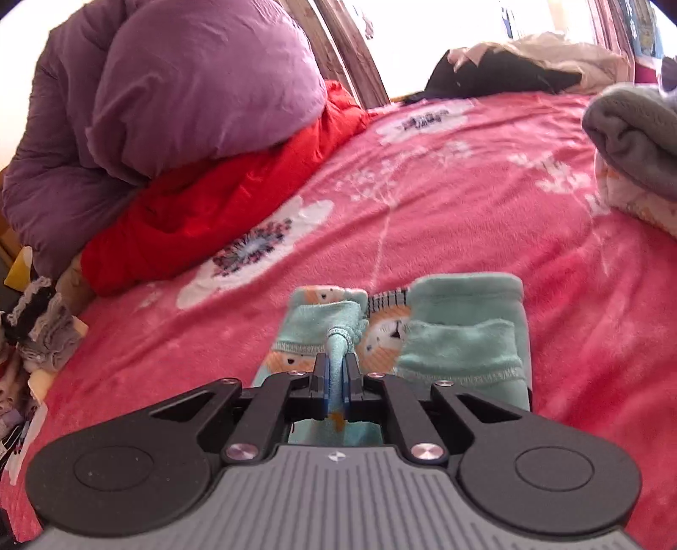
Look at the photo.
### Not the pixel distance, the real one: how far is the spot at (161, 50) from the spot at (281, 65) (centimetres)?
Approx. 20.2 cm

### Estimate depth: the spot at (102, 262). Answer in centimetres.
Approx. 46.9 cm

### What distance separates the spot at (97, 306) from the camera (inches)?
Approx. 20.2 in

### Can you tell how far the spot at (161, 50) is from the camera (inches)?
Approx. 11.9 in

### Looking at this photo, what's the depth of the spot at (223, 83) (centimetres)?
Approx. 36.1 cm

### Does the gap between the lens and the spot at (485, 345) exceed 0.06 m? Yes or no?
Yes

